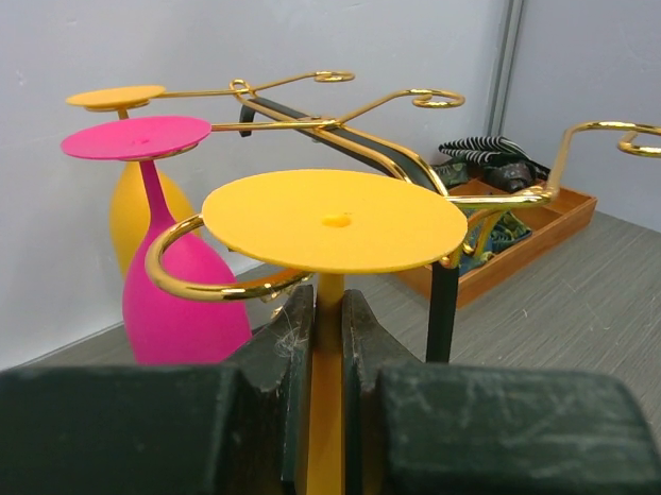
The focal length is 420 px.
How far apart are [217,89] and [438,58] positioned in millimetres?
404

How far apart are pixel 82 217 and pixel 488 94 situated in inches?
29.70

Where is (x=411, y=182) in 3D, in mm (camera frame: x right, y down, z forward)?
(38, -30, 194)

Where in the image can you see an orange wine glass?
[333, 219]

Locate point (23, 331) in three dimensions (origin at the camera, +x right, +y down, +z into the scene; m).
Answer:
(-0.360, 0.099, 0.483)

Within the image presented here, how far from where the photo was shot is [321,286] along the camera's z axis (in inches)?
4.85

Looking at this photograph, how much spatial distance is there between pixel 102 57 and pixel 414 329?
0.45 metres

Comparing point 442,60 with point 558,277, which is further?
point 442,60

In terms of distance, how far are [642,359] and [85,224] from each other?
63.8cm

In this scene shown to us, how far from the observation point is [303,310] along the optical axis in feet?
0.39

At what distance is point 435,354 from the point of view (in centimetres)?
22.8

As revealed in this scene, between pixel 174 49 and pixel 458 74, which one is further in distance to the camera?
pixel 458 74

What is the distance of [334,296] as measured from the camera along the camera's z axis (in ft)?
0.40

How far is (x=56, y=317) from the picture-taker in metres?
0.50

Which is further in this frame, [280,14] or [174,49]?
[280,14]

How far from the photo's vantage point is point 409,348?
47.0cm

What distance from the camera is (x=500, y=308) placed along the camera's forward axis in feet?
1.70

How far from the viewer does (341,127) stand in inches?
10.17
